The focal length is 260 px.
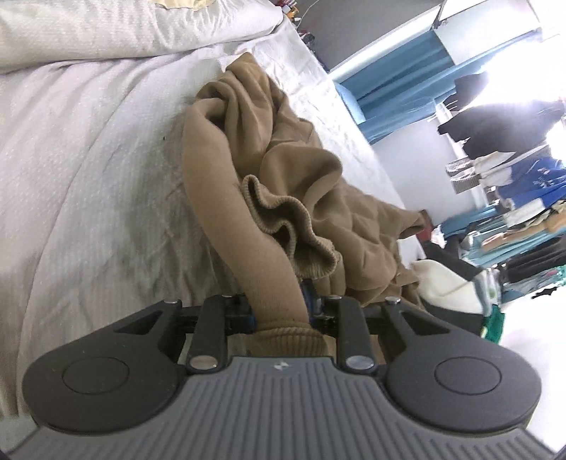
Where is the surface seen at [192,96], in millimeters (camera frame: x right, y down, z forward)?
(-135, -197, 353)

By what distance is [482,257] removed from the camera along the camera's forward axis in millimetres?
1427

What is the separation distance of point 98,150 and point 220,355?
253 mm

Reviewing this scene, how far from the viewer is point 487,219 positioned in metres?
1.401

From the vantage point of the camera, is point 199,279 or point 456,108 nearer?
point 199,279

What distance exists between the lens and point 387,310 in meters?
0.088

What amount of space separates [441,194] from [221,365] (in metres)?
2.559

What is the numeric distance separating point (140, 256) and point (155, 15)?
0.343 meters

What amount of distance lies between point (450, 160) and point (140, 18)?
2396 millimetres

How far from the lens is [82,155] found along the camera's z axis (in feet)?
0.672

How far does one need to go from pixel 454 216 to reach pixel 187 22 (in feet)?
8.508

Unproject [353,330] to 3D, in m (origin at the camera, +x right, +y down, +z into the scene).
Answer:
(0.023, 0.033, 0.077)

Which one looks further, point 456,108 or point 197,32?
point 456,108

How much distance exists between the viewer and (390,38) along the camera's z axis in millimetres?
1181

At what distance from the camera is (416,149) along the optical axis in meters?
2.018

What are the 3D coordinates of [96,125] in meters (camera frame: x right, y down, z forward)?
(-0.201, -0.110, 0.223)

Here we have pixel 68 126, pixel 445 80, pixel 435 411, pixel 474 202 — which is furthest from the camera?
pixel 474 202

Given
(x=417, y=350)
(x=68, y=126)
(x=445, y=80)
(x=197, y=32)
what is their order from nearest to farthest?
1. (x=417, y=350)
2. (x=68, y=126)
3. (x=197, y=32)
4. (x=445, y=80)

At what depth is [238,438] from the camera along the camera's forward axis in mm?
38

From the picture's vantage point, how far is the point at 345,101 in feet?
5.082

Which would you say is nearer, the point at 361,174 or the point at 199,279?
the point at 199,279

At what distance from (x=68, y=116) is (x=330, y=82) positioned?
2.637 ft

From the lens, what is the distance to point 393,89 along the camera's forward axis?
176.9cm
